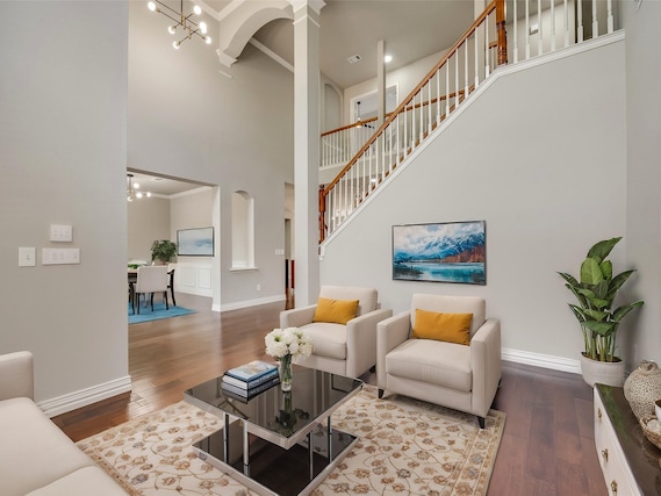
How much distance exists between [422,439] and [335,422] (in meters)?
0.61

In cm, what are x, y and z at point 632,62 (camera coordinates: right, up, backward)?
(257, 159, -285)

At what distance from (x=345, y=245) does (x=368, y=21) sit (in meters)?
4.43

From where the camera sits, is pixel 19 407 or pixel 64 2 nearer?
pixel 19 407

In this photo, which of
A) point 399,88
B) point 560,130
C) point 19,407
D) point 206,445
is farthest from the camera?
point 399,88

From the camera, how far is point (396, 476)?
1789 millimetres

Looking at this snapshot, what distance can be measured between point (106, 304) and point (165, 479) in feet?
5.25

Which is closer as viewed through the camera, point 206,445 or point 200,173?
point 206,445

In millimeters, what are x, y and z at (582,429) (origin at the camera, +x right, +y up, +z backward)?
(1684, -1211, -2233)

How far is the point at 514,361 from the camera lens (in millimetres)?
3523

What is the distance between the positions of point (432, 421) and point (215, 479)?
1481 millimetres

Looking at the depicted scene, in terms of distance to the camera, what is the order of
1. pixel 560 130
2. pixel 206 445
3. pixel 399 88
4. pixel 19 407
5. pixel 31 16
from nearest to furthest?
pixel 19 407, pixel 206 445, pixel 31 16, pixel 560 130, pixel 399 88

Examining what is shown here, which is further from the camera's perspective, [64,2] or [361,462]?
[64,2]

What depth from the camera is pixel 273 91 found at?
731 centimetres

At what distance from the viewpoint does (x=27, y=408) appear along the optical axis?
158 cm

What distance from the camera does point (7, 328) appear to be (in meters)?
2.23

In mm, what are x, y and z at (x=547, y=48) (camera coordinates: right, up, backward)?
(3768, 3475, -5782)

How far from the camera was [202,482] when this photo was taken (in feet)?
5.68

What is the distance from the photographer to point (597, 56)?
10.5 ft

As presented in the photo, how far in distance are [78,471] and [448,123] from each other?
14.0ft

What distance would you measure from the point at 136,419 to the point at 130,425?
0.27ft

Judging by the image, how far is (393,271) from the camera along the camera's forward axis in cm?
431

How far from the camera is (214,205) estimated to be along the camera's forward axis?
6.31 meters
